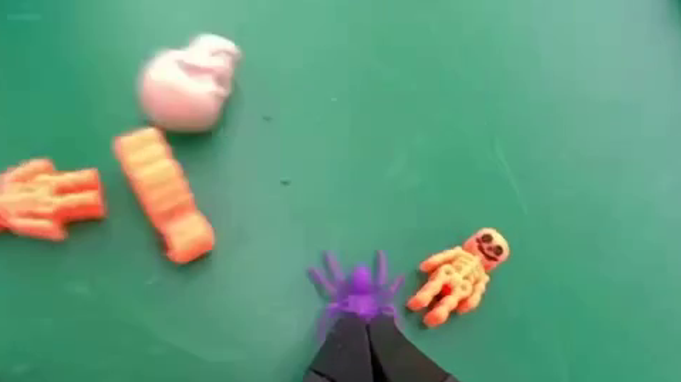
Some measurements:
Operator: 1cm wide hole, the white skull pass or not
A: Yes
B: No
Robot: B: No
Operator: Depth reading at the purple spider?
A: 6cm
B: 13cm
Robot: B: 13cm
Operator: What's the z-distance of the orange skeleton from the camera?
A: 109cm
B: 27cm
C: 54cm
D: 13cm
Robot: D: 13cm
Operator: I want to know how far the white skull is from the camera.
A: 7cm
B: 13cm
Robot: B: 13cm
